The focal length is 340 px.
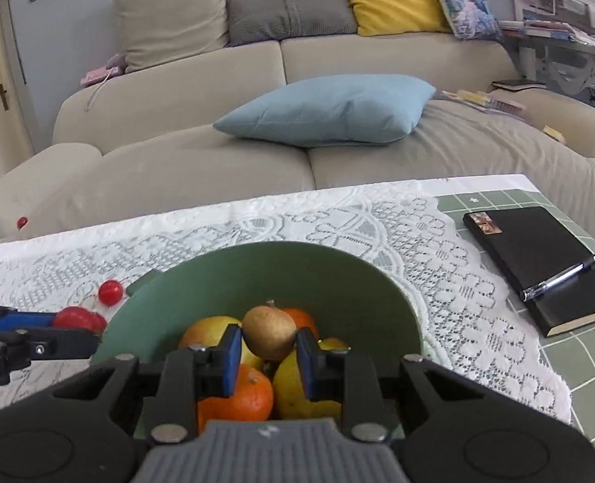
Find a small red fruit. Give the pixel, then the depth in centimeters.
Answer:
(22, 222), 68.2 centimeters

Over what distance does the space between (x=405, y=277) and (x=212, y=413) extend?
0.247 metres

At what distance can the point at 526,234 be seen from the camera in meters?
0.350

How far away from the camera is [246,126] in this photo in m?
0.740

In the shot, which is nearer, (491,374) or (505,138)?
(491,374)

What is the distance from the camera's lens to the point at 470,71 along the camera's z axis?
1.118 meters

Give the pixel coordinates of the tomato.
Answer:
(76, 318)

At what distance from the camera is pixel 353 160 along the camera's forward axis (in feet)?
2.108

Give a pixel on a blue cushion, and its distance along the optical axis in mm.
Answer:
(329, 109), 653 mm

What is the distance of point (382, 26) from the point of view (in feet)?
3.527

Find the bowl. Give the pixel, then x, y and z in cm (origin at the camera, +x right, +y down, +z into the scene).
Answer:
(274, 261), at (-1.8, 1.6, 26.4)

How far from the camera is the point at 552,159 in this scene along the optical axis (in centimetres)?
61.0

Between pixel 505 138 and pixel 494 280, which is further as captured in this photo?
pixel 505 138

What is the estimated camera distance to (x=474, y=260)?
346 millimetres

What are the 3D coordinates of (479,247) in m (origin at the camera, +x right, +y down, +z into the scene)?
(0.218, 0.006, 0.366)

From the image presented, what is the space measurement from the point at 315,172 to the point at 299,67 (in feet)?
2.190

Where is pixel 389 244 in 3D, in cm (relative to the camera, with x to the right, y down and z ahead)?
(10.8, 0.3, 39.1)

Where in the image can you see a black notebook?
(547, 261)

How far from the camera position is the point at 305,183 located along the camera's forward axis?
63.8cm

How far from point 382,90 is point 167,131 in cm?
83.0

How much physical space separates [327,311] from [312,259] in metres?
0.041

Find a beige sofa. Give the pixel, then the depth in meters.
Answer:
[365, 152], 0.653 meters

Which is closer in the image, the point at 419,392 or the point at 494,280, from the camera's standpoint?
the point at 419,392
